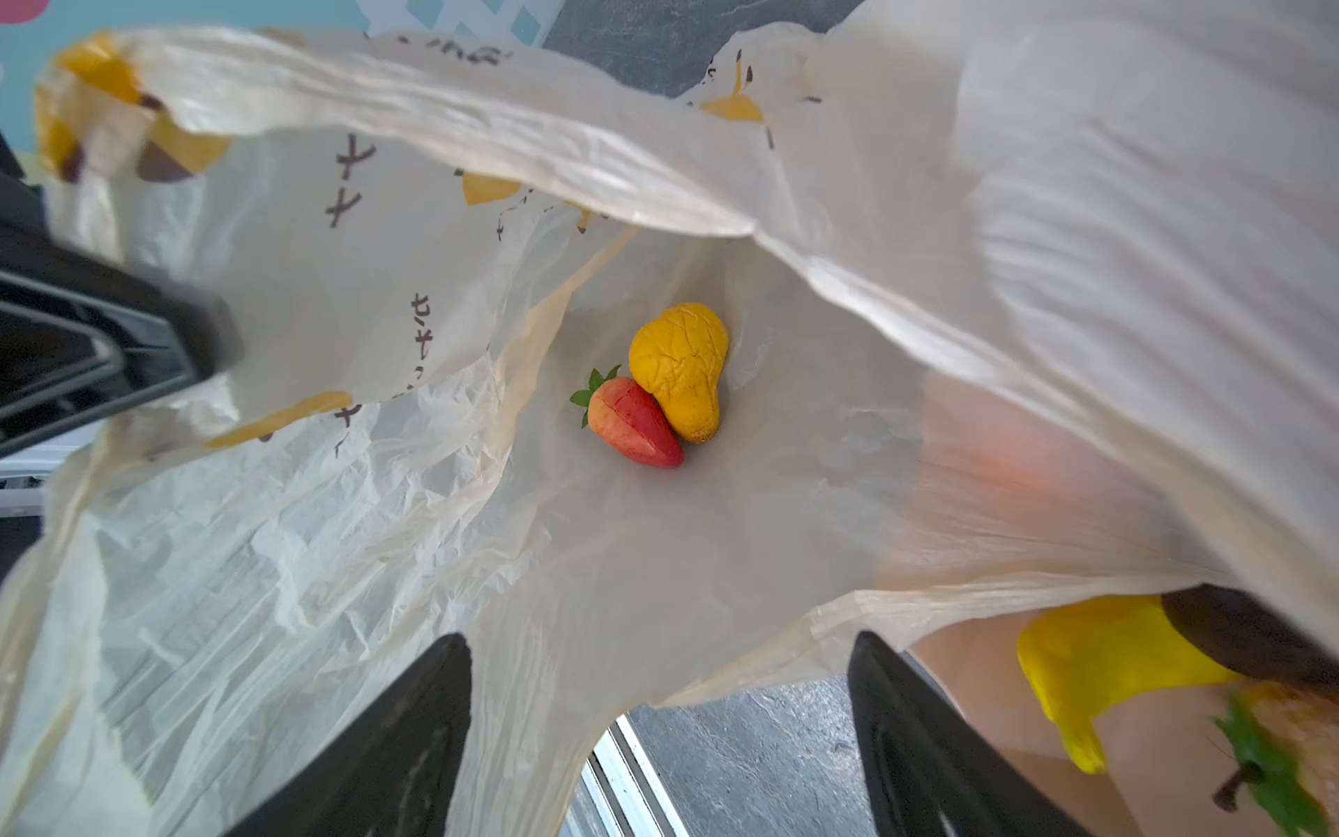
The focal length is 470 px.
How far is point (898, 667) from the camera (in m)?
0.081
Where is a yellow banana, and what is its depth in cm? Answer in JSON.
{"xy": [1101, 662], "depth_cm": 16.5}
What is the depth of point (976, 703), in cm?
18.6
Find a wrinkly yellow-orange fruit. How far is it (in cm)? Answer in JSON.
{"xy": [683, 366], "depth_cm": 29.3}
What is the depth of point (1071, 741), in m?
0.135
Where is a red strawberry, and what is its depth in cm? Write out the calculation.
Pixel: (634, 428)
Edges: (596, 389), (680, 465)
Span in pixels = sqrt((680 - 596)^2 + (465 - 389)^2) = 113 px
True span: about 7.4 cm
Distance from the camera = focal length * true span / span in pixels = 470 * 7.4 / 113 = 30.8 cm
